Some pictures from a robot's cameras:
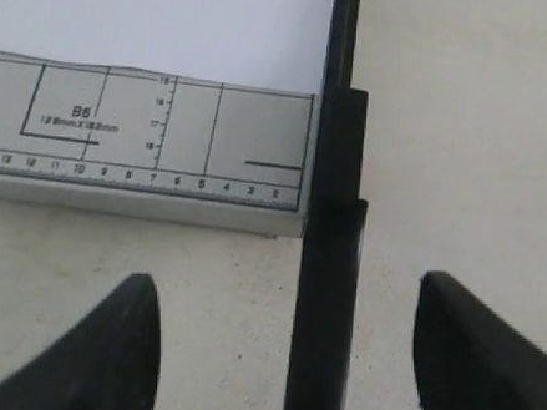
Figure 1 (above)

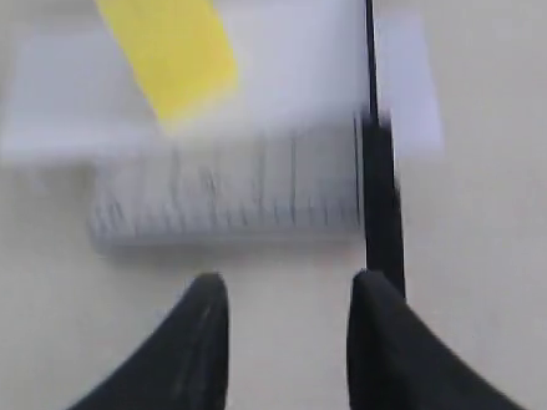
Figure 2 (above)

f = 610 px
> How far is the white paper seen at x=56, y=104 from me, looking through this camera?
Maybe 18 inches.
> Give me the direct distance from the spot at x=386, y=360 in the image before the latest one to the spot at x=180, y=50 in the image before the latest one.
6 inches or so.
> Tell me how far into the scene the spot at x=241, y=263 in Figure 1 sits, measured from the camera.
The camera is 11 inches from the spot at x=241, y=263 in Figure 1.
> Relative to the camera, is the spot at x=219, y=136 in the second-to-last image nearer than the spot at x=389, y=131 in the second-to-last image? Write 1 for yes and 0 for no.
1
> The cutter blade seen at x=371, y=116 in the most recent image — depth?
I'd estimate 16 inches.
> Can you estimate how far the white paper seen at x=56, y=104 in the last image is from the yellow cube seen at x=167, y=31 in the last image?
Best guess: 5 inches.
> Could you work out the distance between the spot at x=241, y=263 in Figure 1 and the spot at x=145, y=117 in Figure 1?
Roughly 3 inches in a straight line.
